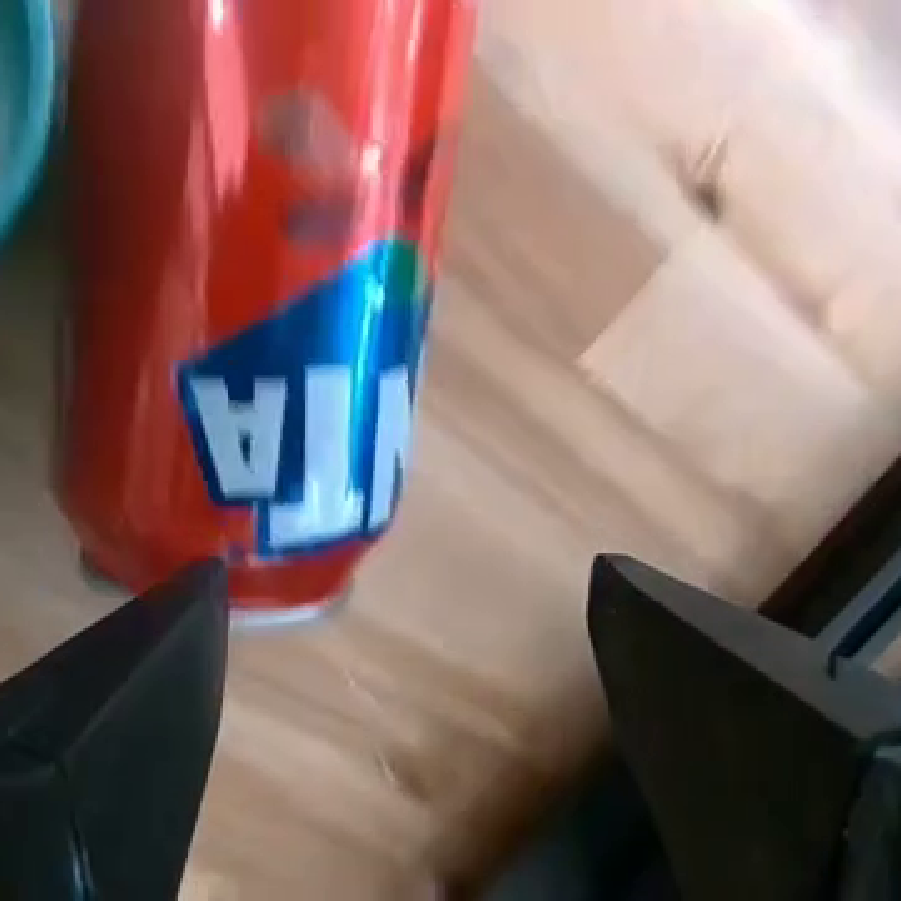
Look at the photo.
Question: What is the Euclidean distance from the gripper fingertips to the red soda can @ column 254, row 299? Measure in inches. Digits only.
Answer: 1.9

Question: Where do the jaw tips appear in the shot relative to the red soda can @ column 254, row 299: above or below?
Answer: below

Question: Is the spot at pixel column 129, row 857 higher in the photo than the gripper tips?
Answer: no

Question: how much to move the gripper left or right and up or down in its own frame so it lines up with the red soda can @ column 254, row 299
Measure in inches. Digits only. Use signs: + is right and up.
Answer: [-0.9, 1.4]

